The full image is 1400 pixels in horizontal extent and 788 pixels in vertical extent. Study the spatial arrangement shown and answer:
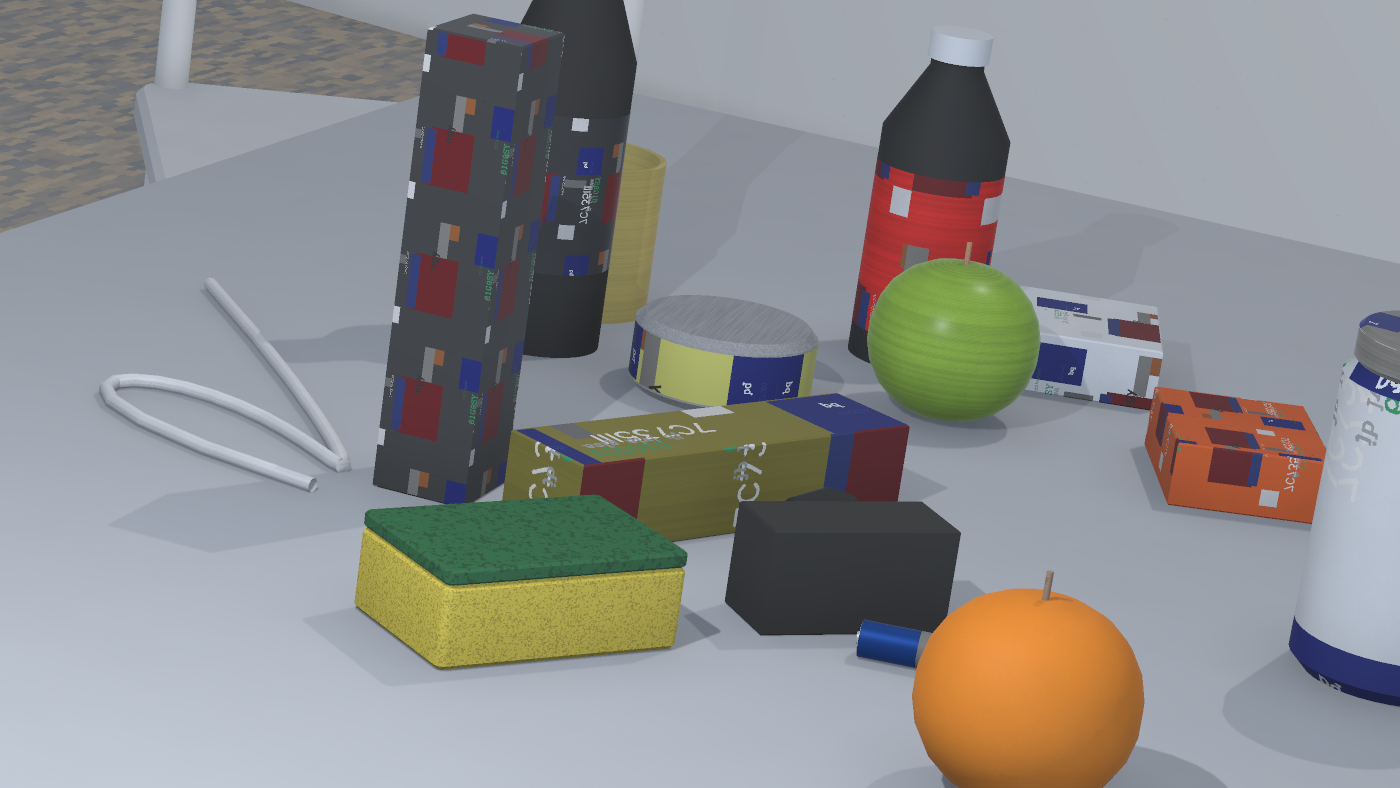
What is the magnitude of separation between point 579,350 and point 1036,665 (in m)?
0.540

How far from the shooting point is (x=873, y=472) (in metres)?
1.605

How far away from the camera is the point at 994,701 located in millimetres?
1279

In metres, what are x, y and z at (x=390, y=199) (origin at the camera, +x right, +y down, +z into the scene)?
(-0.164, -0.103, 2.018)

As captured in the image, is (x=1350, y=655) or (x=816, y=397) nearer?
(x=1350, y=655)

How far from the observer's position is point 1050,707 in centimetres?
127.6

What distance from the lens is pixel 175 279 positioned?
1811 mm

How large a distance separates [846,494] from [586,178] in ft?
0.906

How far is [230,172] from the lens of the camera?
2.026 m

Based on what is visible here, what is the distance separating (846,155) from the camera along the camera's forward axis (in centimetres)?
227.7

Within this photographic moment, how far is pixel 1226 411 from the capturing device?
173.6 cm

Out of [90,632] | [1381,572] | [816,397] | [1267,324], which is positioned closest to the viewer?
[90,632]

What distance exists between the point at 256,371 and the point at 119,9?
13.474 feet

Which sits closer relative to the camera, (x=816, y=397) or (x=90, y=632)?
(x=90, y=632)

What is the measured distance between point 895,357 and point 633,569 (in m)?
0.364

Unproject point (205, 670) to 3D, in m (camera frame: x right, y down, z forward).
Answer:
(-0.174, 0.097, 1.334)

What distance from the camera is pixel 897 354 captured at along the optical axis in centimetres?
173.2
